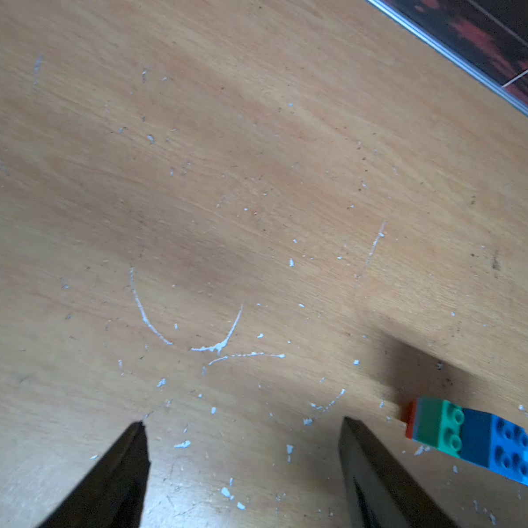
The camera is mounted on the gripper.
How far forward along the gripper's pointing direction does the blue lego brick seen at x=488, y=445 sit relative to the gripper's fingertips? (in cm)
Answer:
The forward offset of the blue lego brick seen at x=488, y=445 from the gripper's fingertips along the gripper's axis is 7 centimetres.
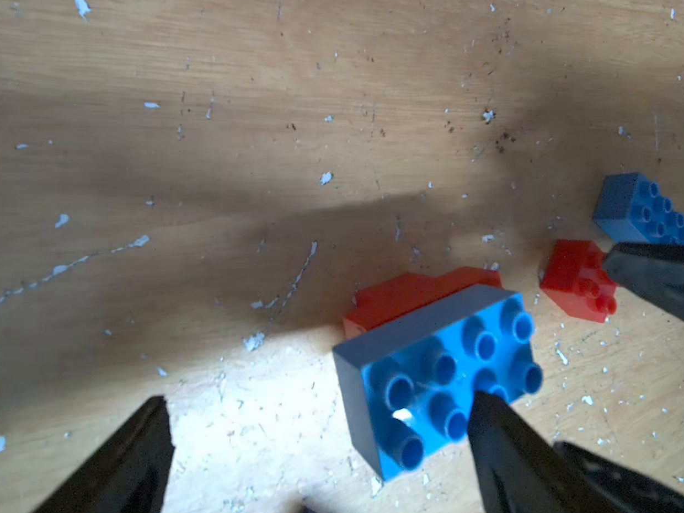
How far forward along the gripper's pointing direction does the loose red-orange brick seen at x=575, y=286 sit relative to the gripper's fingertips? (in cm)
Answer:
The forward offset of the loose red-orange brick seen at x=575, y=286 from the gripper's fingertips along the gripper's axis is 9 centimetres.
